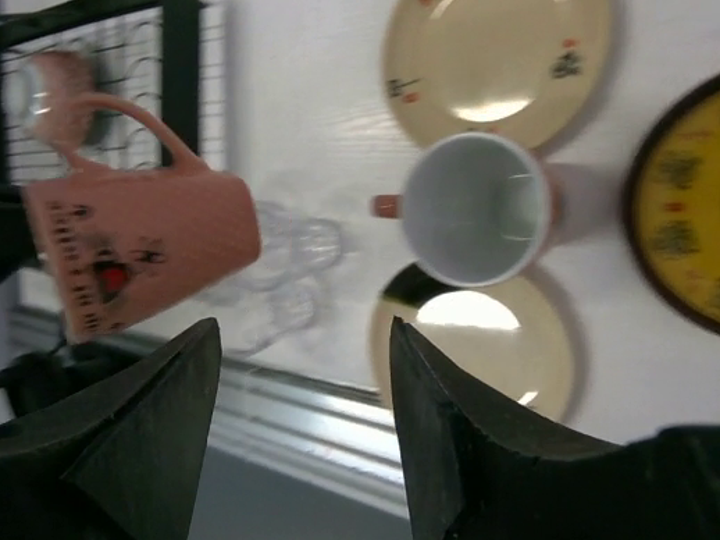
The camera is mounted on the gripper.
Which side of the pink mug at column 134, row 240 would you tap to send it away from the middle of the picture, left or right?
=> Right
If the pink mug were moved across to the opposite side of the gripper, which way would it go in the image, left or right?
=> Right
